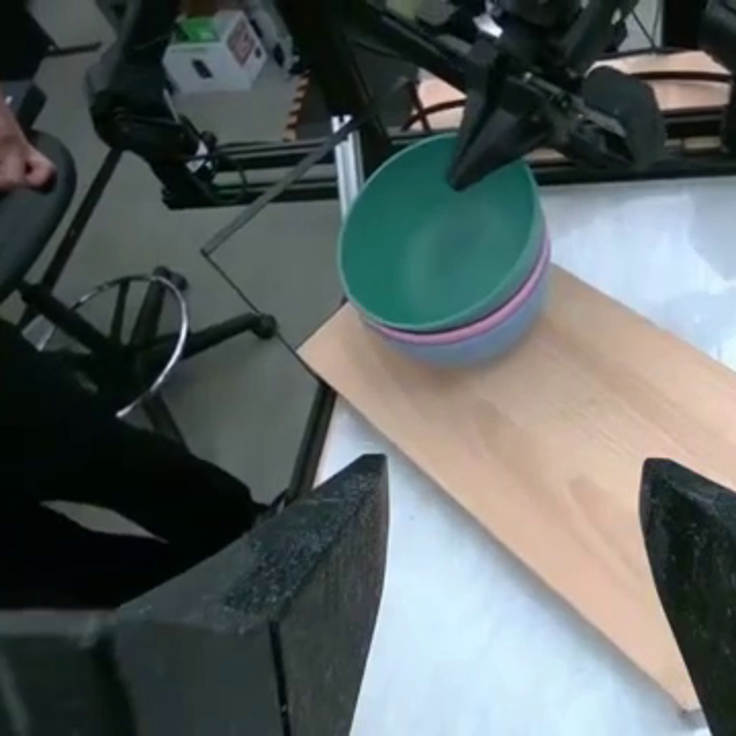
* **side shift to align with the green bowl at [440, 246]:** Left: 2.3 centimetres
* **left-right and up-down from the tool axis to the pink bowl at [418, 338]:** Left: 3.6 centimetres, then down: 7.8 centimetres
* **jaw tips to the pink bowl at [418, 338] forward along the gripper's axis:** 32.8 centimetres
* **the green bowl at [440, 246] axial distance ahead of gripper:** 41.8 centimetres
